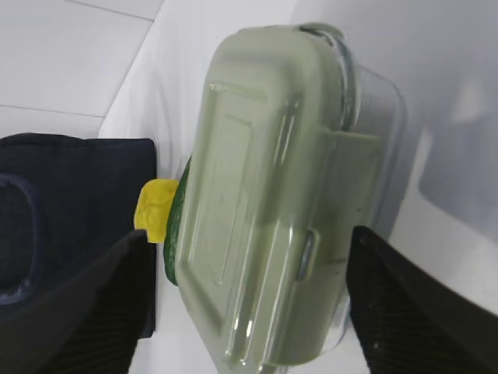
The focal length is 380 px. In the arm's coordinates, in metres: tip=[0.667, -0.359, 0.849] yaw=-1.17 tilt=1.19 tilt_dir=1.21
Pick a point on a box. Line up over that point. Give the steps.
Box: at (272, 195)
Spot straight below the gripper: (288, 254)
Error right in the image: about 0.000 m
Error up in the image: about 0.020 m
Image right, in the arm's axes = (cos(yaw), sin(yaw)) = (cos(-1.17), sin(-1.17)) = (0.390, -0.921)
Image up, in the arm's axes = (-sin(yaw), cos(yaw)) = (0.921, 0.390)
Move = error right * image right + error up * image up = 0.000 * (0.390, -0.921) + 0.020 * (0.921, 0.390) = (0.018, 0.008) m
Goal = tip + move = (0.667, -0.359) + (0.018, 0.008) = (0.685, -0.351) m
Distance to move = sqrt(0.018^2 + 0.008^2) = 0.01970 m
Lined up already (within 0.02 m)? 0.01970 < 0.02, so yes
